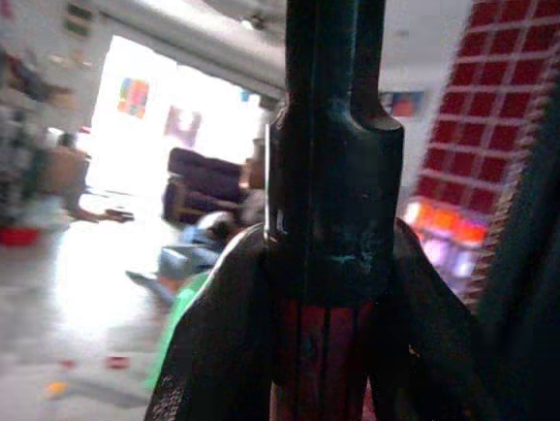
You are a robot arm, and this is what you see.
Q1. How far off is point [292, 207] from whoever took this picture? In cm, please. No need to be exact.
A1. Estimated at 6 centimetres.

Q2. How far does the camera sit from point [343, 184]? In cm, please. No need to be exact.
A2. The depth is 6 centimetres.

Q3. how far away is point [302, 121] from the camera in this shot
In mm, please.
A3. Estimated at 61 millimetres.

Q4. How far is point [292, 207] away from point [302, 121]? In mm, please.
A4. Looks like 13 millimetres.

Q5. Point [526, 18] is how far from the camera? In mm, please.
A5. Estimated at 615 millimetres.

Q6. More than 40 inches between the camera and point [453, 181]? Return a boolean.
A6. False

